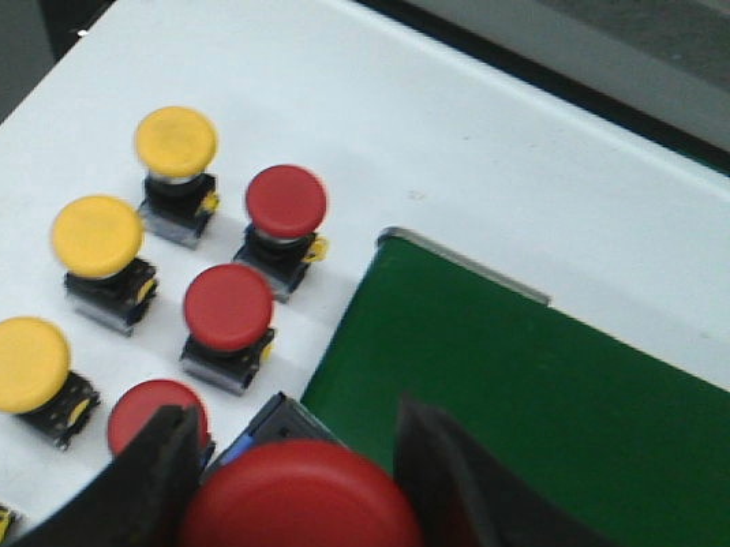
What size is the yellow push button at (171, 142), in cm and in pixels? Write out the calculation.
Actual span ≈ 3.6 cm
Edge pixels: (135, 142), (216, 142)
Span in the image = 216 − 135 = 81 px
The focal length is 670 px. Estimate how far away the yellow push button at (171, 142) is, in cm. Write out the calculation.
Depth = focal length × actual span / span in the image = 670 × 3.6 / 81 = 29.8 cm
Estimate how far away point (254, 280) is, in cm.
28.4
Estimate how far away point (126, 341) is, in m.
0.35
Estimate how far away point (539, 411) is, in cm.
28.1
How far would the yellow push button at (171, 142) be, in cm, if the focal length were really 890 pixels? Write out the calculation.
Depth = focal length × actual span / span in the image = 890 × 3.6 / 81 = 39.6 cm
